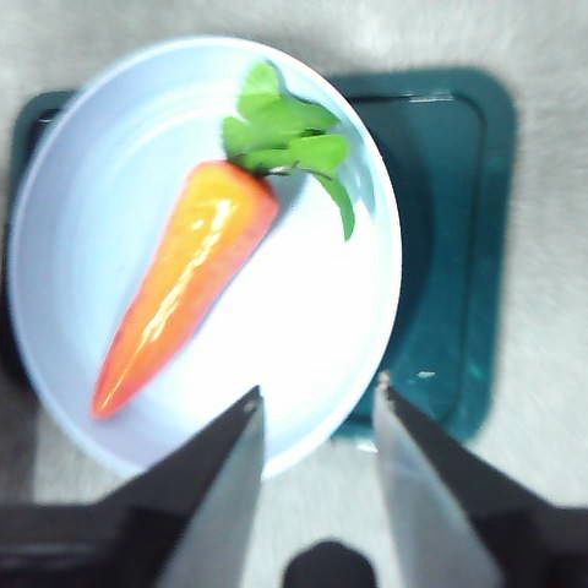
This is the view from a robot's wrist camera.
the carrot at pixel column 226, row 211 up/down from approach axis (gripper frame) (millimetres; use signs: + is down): -23
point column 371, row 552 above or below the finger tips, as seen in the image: below
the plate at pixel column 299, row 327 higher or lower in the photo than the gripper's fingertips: higher
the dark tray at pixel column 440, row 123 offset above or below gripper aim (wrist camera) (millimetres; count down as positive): -55
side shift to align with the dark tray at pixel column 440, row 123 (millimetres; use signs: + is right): 49
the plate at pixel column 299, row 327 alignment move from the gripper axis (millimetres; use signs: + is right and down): (-10, 33)
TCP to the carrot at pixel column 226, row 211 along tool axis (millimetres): 112
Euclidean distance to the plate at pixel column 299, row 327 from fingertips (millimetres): 128
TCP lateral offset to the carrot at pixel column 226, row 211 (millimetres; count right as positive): -38
